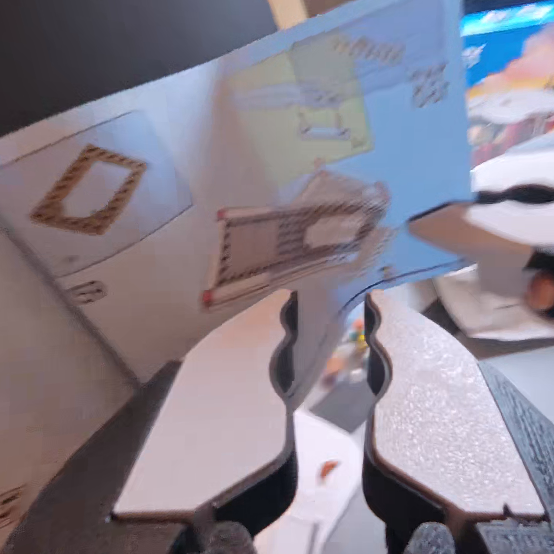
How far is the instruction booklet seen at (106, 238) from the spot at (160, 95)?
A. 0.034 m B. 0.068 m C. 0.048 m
C. 0.048 m
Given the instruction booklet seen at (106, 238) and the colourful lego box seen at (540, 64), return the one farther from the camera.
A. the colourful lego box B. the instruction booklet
A. the colourful lego box
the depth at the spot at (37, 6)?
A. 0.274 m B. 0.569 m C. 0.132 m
C. 0.132 m
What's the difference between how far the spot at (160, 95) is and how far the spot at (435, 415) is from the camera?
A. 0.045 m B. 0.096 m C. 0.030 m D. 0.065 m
D. 0.065 m
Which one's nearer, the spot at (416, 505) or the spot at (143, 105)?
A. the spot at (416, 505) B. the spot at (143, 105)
A. the spot at (416, 505)
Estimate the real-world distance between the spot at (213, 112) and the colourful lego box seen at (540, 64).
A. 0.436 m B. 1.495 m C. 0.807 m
A. 0.436 m
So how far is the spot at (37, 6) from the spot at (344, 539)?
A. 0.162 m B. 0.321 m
B. 0.321 m
